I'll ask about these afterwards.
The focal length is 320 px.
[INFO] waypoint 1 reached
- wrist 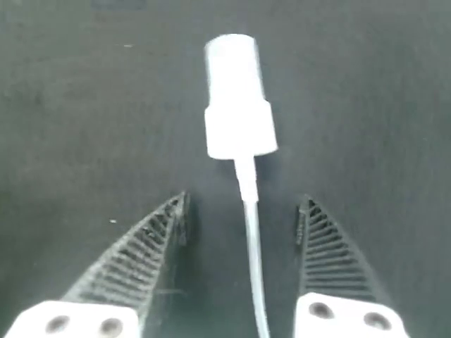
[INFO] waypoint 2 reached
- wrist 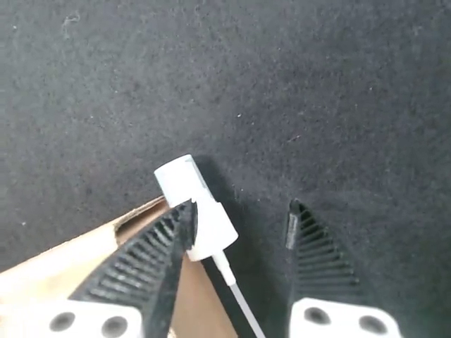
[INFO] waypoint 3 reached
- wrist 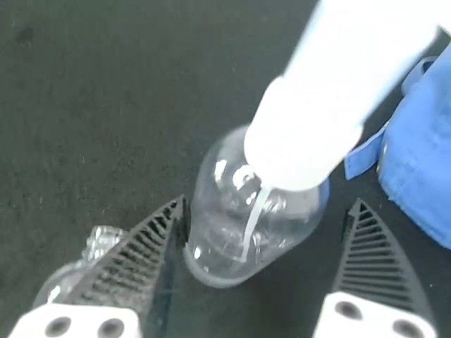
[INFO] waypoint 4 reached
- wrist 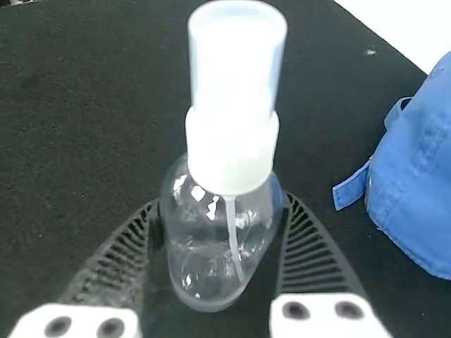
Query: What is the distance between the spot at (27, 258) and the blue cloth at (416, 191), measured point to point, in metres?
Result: 0.230
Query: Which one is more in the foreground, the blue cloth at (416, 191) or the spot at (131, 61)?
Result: blue cloth at (416, 191)
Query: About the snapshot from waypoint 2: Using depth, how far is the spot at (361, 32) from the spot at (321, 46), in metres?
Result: 0.017
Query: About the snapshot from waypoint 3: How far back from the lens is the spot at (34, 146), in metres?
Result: 0.198
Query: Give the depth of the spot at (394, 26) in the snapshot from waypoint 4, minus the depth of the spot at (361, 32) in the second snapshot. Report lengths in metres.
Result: 0.244
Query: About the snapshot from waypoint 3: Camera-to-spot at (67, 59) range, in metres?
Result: 0.235
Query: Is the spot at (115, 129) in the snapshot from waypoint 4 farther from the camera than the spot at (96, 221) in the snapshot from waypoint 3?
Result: yes
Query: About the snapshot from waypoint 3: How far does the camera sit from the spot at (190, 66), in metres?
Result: 0.246
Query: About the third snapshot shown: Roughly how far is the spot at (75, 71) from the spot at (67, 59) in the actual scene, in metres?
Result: 0.013
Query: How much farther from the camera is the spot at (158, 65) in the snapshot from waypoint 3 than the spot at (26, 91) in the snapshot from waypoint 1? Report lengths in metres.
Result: 0.114
